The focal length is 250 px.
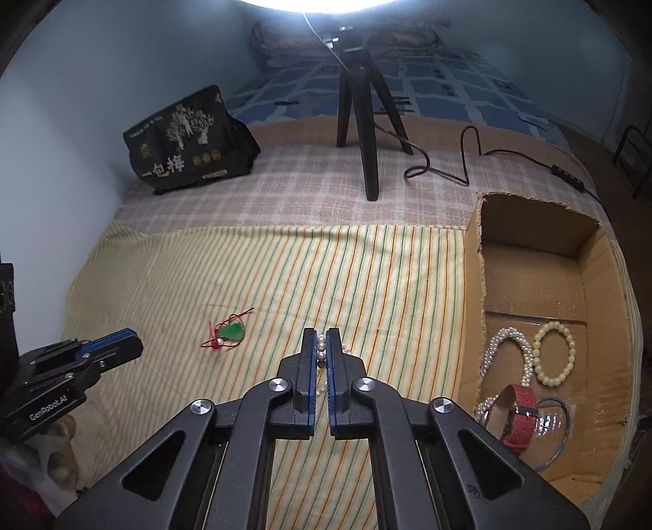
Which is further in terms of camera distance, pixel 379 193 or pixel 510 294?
pixel 379 193

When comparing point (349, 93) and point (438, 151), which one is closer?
point (349, 93)

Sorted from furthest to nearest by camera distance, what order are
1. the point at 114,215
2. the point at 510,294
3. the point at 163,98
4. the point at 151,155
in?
the point at 163,98
the point at 114,215
the point at 151,155
the point at 510,294

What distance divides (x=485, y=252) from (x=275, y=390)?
0.227 metres

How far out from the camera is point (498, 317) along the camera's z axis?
17.7cm

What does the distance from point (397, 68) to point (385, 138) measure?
1.646 ft

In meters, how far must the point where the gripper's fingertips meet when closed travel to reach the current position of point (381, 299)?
0.100

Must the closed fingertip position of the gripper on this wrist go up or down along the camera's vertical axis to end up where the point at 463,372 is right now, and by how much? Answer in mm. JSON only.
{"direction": "down", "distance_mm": 43}

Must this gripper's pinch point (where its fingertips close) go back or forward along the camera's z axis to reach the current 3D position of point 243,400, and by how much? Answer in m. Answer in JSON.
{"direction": "back", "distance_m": 0.059}

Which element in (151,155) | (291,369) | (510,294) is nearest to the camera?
(291,369)

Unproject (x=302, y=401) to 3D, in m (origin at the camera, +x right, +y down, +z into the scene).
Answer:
(-0.006, 0.043, 0.075)

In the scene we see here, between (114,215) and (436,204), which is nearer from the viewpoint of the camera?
(436,204)

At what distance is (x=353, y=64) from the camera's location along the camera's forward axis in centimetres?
19.0

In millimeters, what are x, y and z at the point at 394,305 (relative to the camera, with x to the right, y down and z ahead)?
(64, 30, 209)

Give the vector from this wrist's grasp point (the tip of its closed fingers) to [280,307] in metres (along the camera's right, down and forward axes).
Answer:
(-0.039, -0.003, 0.102)

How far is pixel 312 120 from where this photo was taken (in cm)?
40.2

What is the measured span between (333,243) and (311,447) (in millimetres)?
191

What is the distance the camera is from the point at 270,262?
0.259m

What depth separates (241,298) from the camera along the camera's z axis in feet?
0.803

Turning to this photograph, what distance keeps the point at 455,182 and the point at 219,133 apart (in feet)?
1.066

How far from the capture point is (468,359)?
0.155 meters

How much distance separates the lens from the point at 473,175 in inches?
10.57

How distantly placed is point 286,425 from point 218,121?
1.186 feet

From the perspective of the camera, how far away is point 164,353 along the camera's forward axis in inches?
9.10

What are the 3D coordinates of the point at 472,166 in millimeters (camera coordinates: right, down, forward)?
(207, -143, 277)

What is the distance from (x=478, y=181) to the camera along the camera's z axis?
0.860 feet

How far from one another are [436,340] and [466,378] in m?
0.047
